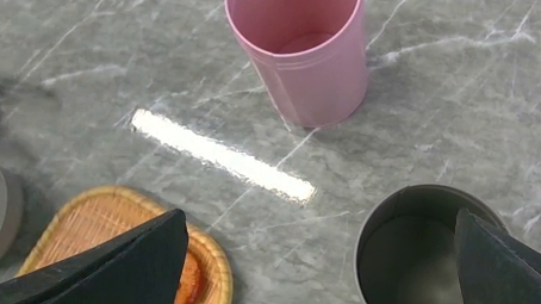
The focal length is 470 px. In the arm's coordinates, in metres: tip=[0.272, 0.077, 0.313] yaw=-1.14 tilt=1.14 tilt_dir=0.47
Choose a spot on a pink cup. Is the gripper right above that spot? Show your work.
Pink cup: pixel (294, 5)
Spot straight below the gripper: (361, 268)
Offset right in the image ~ -0.058 m
Offset up in the image ~ 0.241 m
Image right, in the arm's axes = (cos(yaw), sin(yaw)) = (cos(-1.14), sin(-1.14)) = (0.418, -0.909)
Image up, in the arm's axes = (-sin(yaw), cos(yaw)) = (0.909, 0.418)
Move = offset right * image right + offset up * image up = -0.058 * (0.418, -0.909) + 0.241 * (0.909, 0.418) = (0.195, 0.153) m
Goal = tip + move = (0.272, 0.077) + (0.195, 0.153) = (0.467, 0.230) m
Distance to move = sqrt(0.195**2 + 0.153**2) = 0.248 m
Lined up (within 0.02 m)? 0.248 >= 0.02, so no
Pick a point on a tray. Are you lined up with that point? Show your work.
Tray: pixel (104, 211)
Spot straight below the gripper: (361, 268)
Offset right in the image ~ -0.252 m
Offset up in the image ~ 0.054 m
Image right, in the arm's axes = (cos(yaw), sin(yaw)) = (cos(-1.14), sin(-1.14)) = (0.418, -0.909)
Image up, in the arm's axes = (-sin(yaw), cos(yaw)) = (0.909, 0.418)
Move = offset right * image right + offset up * image up = -0.252 * (0.418, -0.909) + 0.054 * (0.909, 0.418) = (-0.056, 0.252) m
Goal = tip + move = (0.272, 0.077) + (-0.056, 0.252) = (0.216, 0.329) m
Distance to move = sqrt((-0.056)**2 + 0.252**2) = 0.258 m
Lined up (within 0.02 m)? 0.258 >= 0.02, so no
